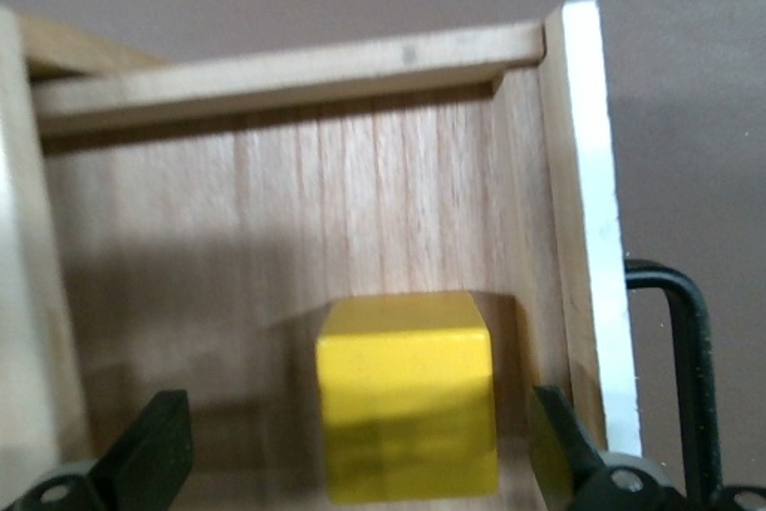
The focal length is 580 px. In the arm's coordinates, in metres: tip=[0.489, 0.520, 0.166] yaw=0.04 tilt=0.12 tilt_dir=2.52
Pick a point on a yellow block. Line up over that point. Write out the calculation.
Yellow block: pixel (407, 413)
Spot straight below the gripper: (360, 396)
Offset right in the picture ≈ 0.014 m
Offset up in the picture ≈ 0.000 m
Picture right, in the arm's axes = (cos(yaw), sin(yaw)) = (cos(0.04), sin(0.04)) = (0.999, 0.040)
Picture up, in the arm's axes = (-sin(yaw), cos(yaw)) = (-0.040, 0.999)
Move = offset right × picture right + offset up × picture up = 0.014 × (0.999, 0.040) + 0.000 × (-0.040, 0.999) = (0.014, 0.001) m
New position = tip + move = (0.489, 0.520) + (0.014, 0.001) = (0.503, 0.521) m
Distance to move = √(0.014² + 0.001²) = 0.014 m
Lined up before moving (within 0.02 m)? 0.014 < 0.02, so yes
